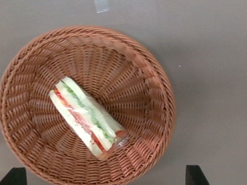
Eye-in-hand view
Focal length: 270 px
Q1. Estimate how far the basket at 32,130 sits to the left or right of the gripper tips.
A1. 157 millimetres left

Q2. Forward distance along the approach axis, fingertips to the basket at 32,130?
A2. 324 millimetres

